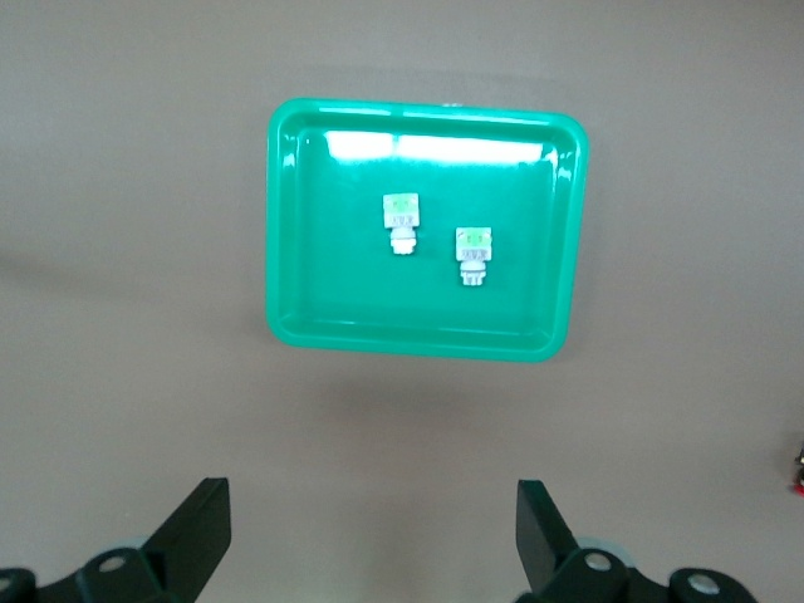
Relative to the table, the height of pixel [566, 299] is 27 millimetres.
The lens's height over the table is 549 millimetres.
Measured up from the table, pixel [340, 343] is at 26 millimetres.
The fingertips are 400 millimetres off the table.
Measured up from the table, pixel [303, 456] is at 0 millimetres.
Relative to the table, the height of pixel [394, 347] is 25 millimetres.
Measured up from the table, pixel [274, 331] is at 27 millimetres.
